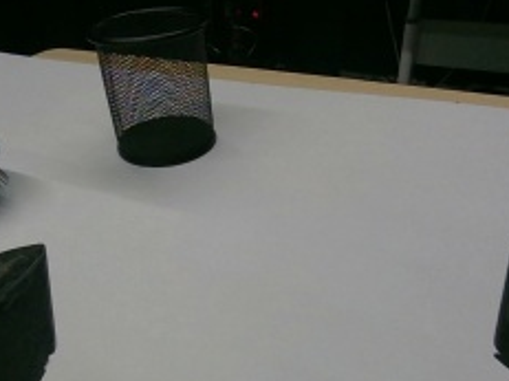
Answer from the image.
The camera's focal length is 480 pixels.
Prompt: How wide does the hand have to open to take the cup?
Response: 2.9 inches.

Prompt: What depth would a depth sensor at the camera report for the cup?
Response: 12.4 inches.

Prompt: Need the cup's length.
Response: 5.0 inches.

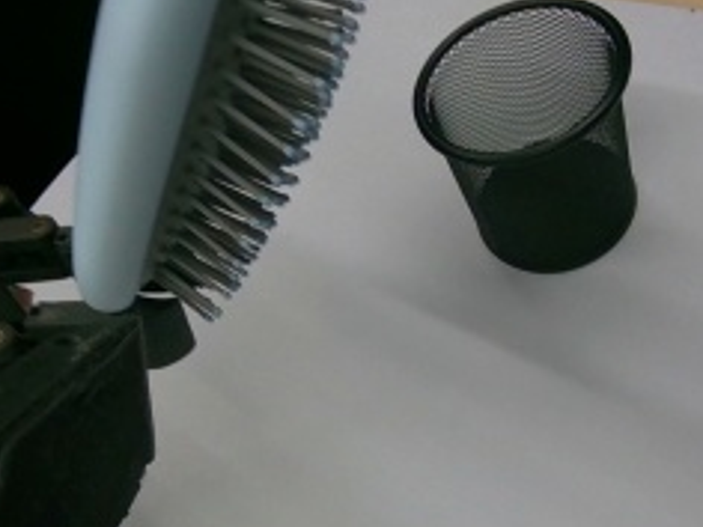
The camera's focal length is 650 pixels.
Prompt: What depth would a depth sensor at the camera report for the cup?
Response: 12.3 inches.

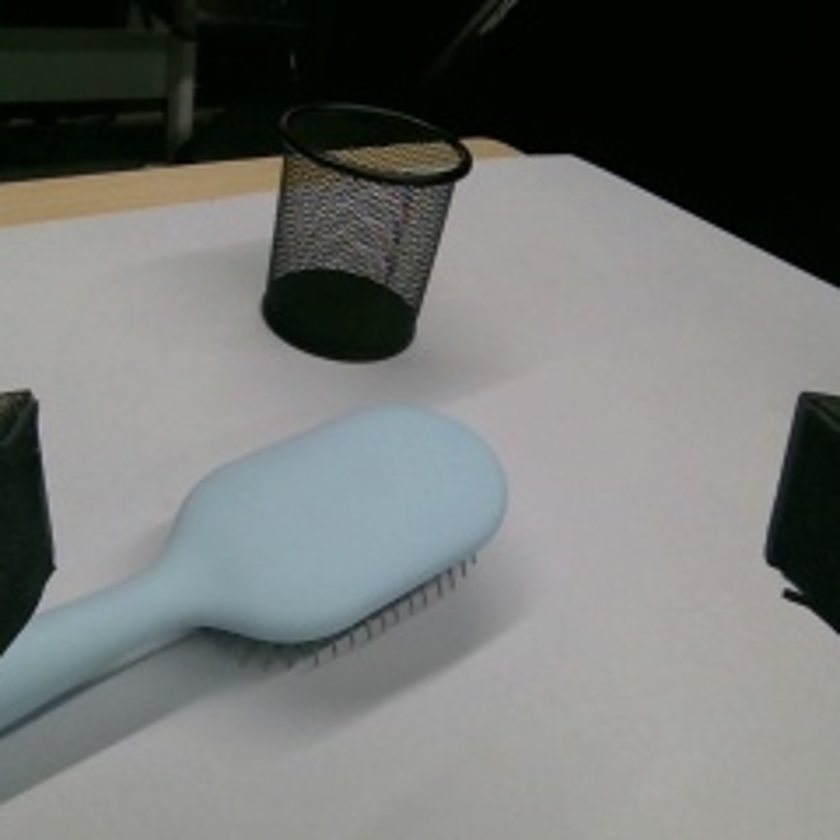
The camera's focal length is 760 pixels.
Prompt: What depth would a depth sensor at the camera report for the cup?
Response: 13.1 inches.

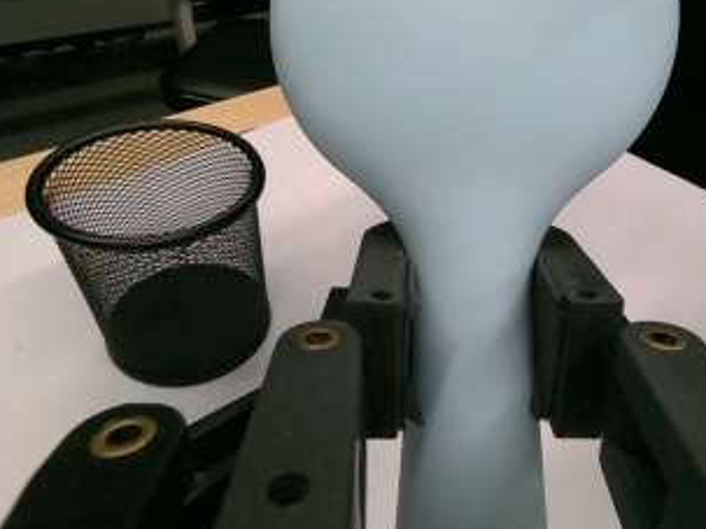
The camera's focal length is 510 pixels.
Prompt: What depth would a depth sensor at the camera report for the cup?
Response: 9.9 inches.

